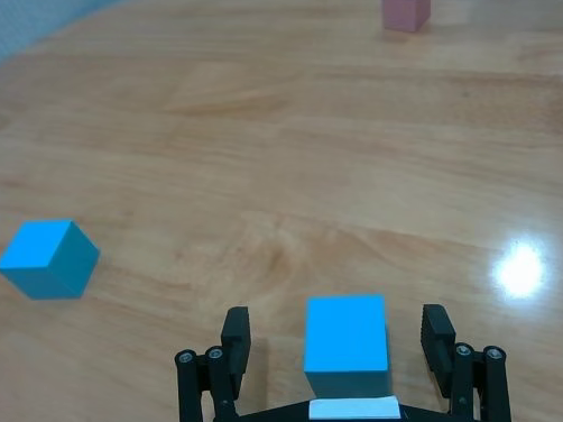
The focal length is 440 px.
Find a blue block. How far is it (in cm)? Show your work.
Pixel: (49, 257)
Edges: (14, 235), (87, 282)
Size in the image = sqrt((87 - 14)^2 + (282 - 235)^2) = 87 px
True size: about 4.3 cm
Distance = focal length * true size / size in the image = 440 * 4.3 / 87 = 21.7 cm
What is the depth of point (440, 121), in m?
0.279
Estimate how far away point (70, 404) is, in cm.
19.3
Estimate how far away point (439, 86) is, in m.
0.304
